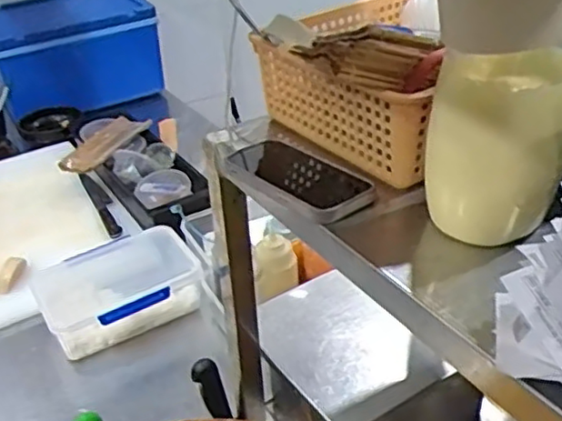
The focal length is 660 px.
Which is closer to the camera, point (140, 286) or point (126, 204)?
point (140, 286)

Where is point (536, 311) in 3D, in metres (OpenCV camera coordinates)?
(0.136, 0.054, 0.356)

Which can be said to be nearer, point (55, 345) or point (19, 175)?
point (55, 345)

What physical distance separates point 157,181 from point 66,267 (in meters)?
0.26

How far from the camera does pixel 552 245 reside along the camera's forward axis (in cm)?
37.6

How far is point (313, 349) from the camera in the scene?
2.658ft

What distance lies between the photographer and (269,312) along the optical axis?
879mm

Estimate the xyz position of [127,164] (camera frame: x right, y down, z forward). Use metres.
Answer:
(-0.305, -0.092, 1.294)

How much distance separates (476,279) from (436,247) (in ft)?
0.19

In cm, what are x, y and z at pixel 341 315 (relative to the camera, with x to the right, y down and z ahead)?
(7.8, 13.7, 85.7)

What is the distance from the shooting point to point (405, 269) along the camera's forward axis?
1.511 ft

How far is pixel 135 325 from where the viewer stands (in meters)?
1.01

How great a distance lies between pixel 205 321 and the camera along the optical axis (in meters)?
1.06

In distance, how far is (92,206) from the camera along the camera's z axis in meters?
1.28

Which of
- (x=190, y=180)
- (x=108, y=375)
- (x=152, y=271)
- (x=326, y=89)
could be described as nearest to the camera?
(x=326, y=89)

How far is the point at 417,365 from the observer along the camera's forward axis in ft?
2.48

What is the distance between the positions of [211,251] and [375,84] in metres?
0.64

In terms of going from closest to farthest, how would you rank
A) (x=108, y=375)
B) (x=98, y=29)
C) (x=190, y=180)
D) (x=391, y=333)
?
(x=391, y=333) → (x=108, y=375) → (x=190, y=180) → (x=98, y=29)

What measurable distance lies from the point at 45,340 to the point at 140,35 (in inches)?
34.95

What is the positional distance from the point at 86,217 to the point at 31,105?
0.49m

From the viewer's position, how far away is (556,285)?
356 mm

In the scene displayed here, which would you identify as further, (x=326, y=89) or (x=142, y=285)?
(x=142, y=285)

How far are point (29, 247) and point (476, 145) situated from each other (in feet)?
3.11
